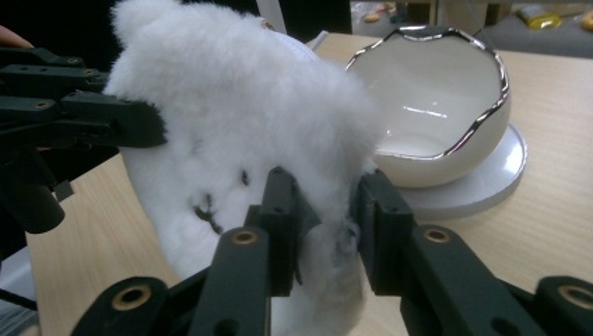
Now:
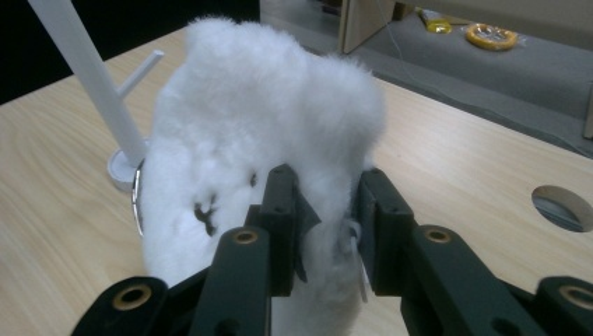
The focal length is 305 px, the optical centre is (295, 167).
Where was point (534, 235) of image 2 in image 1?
out of view
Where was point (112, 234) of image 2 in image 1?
hidden
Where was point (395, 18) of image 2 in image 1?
[488, 23]
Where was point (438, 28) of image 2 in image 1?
[543, 24]
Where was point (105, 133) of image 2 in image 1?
hidden
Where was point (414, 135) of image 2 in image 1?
[539, 84]
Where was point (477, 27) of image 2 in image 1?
out of view
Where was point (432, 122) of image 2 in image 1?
[558, 73]
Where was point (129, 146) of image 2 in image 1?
hidden
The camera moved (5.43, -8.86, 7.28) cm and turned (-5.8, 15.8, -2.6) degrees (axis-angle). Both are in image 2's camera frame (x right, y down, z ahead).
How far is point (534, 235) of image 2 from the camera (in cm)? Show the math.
Match in image 1: out of view, so can't triangulate
Depth by eye ≈ 24.9 cm
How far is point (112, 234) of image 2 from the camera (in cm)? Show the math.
Match in image 1: hidden, so can't triangulate
Depth by eye ≈ 24.7 cm
